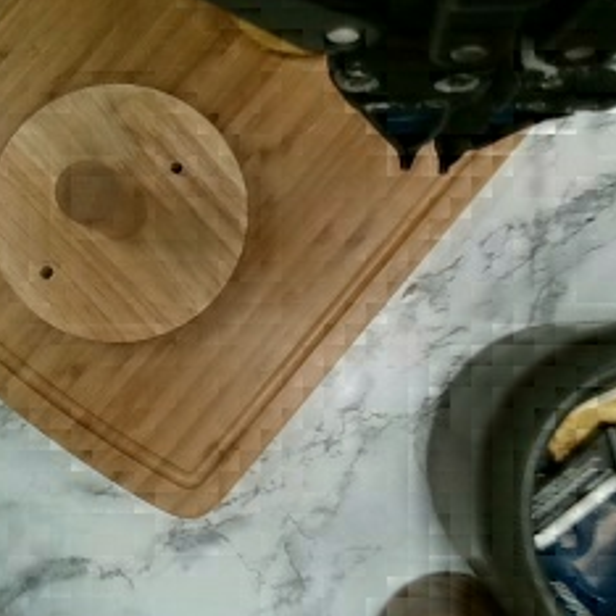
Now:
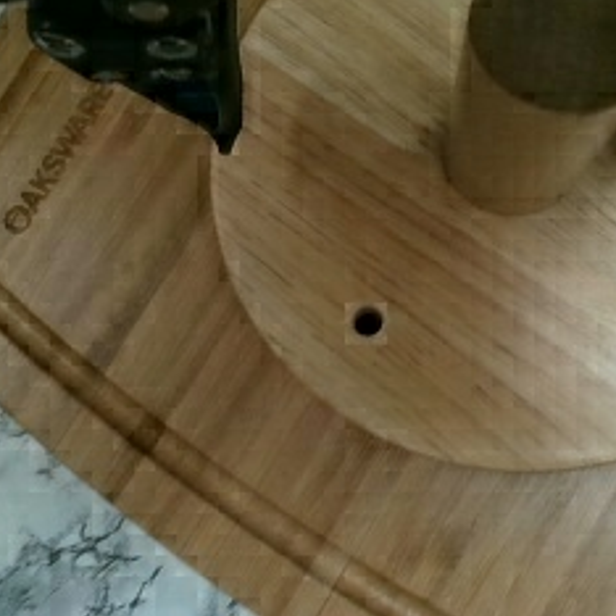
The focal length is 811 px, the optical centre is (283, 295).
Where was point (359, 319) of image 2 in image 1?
[43, 271]
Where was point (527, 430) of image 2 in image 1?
[102, 326]
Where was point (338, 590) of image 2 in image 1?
[27, 384]
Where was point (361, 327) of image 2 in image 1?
[43, 274]
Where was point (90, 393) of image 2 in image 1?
out of view
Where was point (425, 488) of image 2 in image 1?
[70, 346]
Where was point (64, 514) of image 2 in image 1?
out of view
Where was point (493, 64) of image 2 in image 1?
[59, 203]
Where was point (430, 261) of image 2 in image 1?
[76, 252]
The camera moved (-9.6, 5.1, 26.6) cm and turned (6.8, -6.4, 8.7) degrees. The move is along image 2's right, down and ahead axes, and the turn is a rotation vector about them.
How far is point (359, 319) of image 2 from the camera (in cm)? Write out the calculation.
Same point in image 1: (43, 271)
Lens distortion: small
Corrected for the turn = (43, 271) rotated by (-6.8, 6.4, -8.7) degrees = (144, 396)
Disparity in x = 144 − 359 = -215 px
Pixels from centre = 144 − 283 = -139 px
Depth = (focal length × move right − pixels from centre × move ahead) ÷ disparity = (811 × (-9.6) − (-139) × 26.6) ÷ (-215) = (-7785.6 − (-3697.4)) ÷ (-215) = -4088.2 ÷ (-215) = 19.0 cm
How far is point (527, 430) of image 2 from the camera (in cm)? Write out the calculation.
Same point in image 1: (102, 326)
Lens distortion: small
Corrected for the turn = (102, 326) rotated by (-6.8, 6.4, -8.7) degrees = (207, 442)
Disparity in x = 207 − 527 = -320 px
Pixels from centre = 207 − 283 = -76 px
Depth = (focal length × move right − pixels from centre × move ahead) ÷ disparity = (811 × (-9.6) − (-76) × 26.6) ÷ (-320) = (-7785.6 − (-2021.6)) ÷ (-320) = -5764 ÷ (-320) = 18.0 cm
